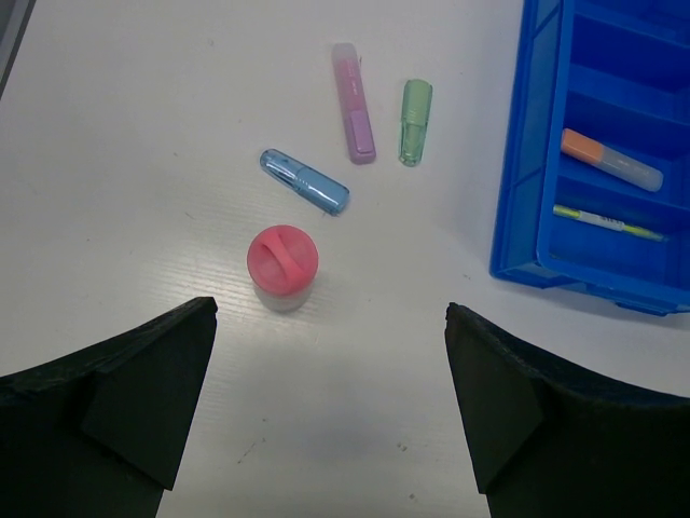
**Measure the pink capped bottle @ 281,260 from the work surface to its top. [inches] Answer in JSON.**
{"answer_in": 5.2}

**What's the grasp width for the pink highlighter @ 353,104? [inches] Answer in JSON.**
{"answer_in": 0.9}

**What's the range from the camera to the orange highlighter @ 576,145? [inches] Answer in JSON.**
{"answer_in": 16.0}

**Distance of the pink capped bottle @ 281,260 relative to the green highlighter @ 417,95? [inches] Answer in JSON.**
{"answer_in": 9.9}

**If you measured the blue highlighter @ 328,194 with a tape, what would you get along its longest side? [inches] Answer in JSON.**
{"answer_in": 3.4}

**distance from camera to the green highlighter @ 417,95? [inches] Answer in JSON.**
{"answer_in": 15.8}

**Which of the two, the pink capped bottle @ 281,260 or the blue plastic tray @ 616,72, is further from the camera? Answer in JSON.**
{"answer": "blue plastic tray"}

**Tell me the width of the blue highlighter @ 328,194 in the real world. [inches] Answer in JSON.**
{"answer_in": 1.0}

